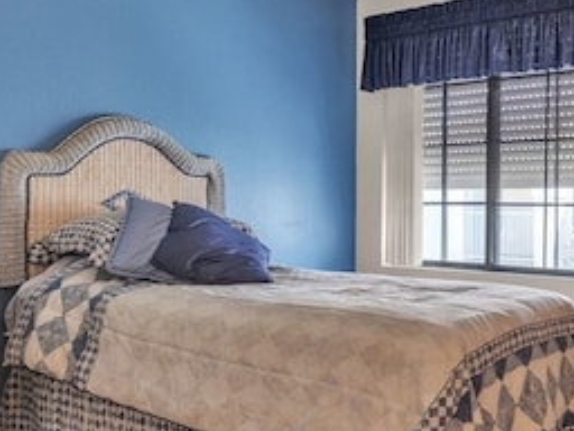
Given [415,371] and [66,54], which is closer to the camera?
[415,371]

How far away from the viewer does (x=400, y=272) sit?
13.7 ft

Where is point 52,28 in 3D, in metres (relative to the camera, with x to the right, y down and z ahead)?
(-0.94, -0.80, 3.13)

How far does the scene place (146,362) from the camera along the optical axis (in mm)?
2314

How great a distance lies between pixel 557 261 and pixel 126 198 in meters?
2.19

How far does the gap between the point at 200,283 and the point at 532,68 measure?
2.06 meters

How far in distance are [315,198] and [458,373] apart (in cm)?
260

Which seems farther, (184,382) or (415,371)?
(184,382)

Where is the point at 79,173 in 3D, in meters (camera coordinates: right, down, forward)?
(-0.83, -0.19, 3.16)

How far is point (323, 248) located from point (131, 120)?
148cm

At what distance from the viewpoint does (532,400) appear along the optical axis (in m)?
1.88

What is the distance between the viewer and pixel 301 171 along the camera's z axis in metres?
4.11

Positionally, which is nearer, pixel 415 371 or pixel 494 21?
pixel 415 371

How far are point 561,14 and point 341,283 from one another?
190 centimetres

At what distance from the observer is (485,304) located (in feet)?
6.57

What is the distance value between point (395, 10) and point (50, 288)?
2.53 meters

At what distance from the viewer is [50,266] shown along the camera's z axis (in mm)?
3027

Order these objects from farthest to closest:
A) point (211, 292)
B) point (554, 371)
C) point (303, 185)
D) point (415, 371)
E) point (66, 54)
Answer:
point (303, 185) → point (66, 54) → point (211, 292) → point (554, 371) → point (415, 371)

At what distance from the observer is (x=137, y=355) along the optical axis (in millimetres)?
2348

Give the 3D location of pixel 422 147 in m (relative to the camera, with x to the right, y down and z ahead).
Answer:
(0.86, -0.43, 4.14)

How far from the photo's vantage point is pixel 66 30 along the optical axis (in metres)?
3.17

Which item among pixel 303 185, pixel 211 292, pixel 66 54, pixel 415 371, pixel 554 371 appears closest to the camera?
pixel 415 371

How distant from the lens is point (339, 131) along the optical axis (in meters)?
4.31
